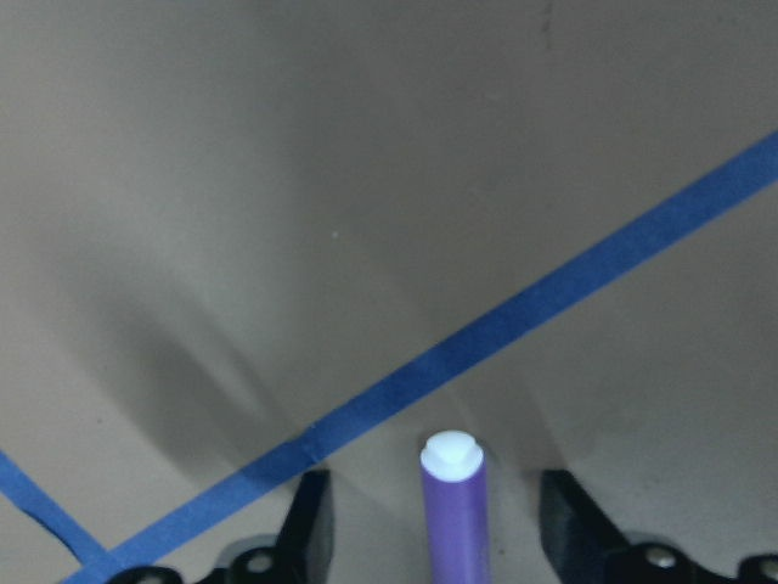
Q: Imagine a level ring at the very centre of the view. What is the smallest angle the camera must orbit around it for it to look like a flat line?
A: Roughly 72 degrees.
